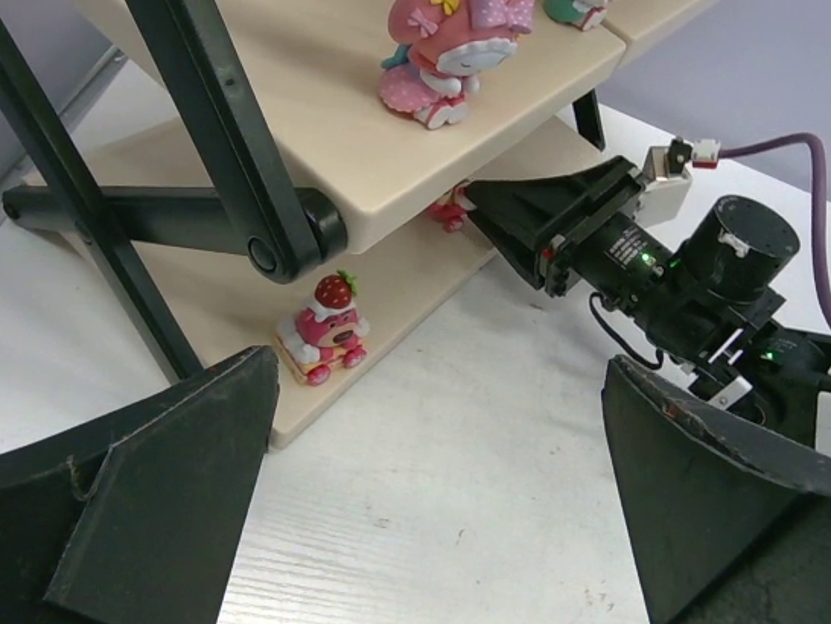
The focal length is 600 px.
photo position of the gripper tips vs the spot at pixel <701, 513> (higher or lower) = higher
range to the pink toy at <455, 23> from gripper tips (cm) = 10
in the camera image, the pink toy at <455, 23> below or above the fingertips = above
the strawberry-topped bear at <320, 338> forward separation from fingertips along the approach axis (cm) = 12
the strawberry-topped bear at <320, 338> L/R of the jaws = left
